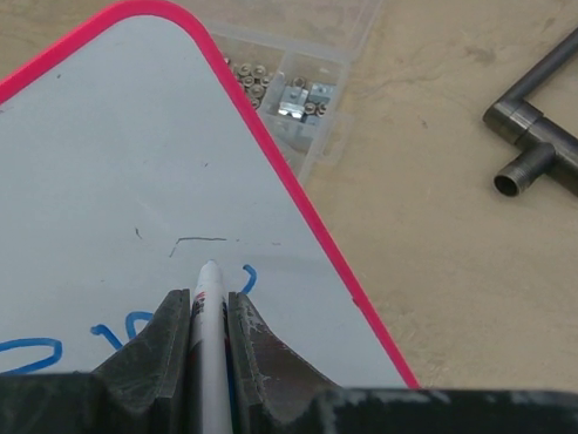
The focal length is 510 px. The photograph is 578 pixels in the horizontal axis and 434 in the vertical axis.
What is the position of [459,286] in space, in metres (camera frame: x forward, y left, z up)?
(0.357, -0.111, -0.046)

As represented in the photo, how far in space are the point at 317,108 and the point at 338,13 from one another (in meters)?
0.102

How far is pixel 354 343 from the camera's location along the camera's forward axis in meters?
0.238

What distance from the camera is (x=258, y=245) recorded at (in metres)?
0.205

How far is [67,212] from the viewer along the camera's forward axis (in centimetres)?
17.1

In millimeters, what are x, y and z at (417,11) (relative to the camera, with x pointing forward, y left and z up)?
(441, -106, 172)

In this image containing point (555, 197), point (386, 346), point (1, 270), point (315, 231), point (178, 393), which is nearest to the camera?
point (178, 393)

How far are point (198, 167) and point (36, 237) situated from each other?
6.3 cm

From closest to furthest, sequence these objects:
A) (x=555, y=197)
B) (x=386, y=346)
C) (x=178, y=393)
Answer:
(x=178, y=393) → (x=386, y=346) → (x=555, y=197)

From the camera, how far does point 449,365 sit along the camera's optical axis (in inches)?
13.34

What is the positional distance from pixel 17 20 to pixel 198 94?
40.7cm

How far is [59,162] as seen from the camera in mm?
166

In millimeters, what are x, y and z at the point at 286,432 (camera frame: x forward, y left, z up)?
(44, 0, -19)

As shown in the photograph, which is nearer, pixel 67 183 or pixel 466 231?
pixel 67 183

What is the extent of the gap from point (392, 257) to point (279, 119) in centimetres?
13.5

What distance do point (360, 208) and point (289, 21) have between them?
0.602 feet

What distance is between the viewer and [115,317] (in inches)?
7.42

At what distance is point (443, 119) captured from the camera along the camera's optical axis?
403 mm

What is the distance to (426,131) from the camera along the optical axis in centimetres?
40.0

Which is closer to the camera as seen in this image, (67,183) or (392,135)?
(67,183)

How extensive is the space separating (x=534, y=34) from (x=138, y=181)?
14.62 inches

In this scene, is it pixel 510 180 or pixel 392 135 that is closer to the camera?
pixel 510 180

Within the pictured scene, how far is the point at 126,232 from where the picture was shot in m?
0.182
